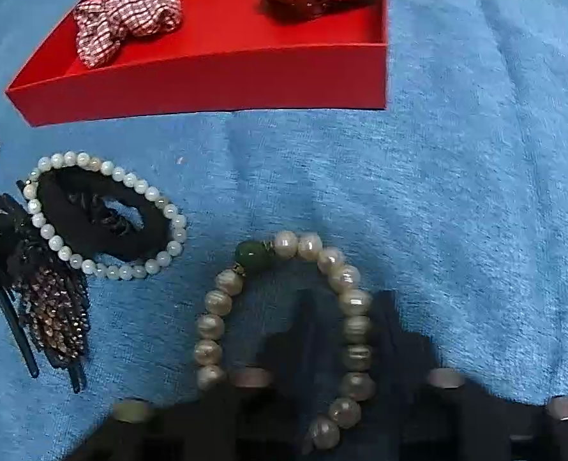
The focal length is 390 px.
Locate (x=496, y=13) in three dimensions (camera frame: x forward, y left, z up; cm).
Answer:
(18.7, -12.7, 13.3)

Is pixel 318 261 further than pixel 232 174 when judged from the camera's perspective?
No

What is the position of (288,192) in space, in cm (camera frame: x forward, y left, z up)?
(15.4, -0.2, 1.5)

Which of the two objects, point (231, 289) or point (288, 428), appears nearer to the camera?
point (288, 428)

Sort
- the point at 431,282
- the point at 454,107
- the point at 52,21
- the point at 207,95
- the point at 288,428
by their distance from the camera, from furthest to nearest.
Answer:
the point at 52,21, the point at 207,95, the point at 454,107, the point at 431,282, the point at 288,428

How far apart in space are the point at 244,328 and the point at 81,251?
0.234 ft

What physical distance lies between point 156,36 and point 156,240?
0.169 meters

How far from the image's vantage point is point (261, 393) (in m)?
0.077

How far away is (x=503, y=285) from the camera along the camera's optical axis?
115mm

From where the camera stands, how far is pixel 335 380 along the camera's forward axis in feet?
0.377

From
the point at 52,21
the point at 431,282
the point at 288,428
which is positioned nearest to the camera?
the point at 288,428

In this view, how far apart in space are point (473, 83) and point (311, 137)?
8.5cm

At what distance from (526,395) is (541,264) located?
0.047 meters

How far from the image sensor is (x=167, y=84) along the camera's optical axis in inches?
6.93

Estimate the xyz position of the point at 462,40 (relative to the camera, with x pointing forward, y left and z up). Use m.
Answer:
(0.181, -0.096, 0.105)

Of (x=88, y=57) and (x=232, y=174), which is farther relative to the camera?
(x=88, y=57)

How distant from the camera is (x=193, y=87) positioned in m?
0.176

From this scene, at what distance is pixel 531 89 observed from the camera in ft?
0.505

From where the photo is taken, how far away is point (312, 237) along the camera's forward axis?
0.135 m

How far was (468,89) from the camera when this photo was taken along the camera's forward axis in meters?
0.163

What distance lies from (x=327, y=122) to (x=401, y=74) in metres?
0.049

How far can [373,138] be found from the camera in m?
0.159

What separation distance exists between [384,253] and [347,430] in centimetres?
6.1
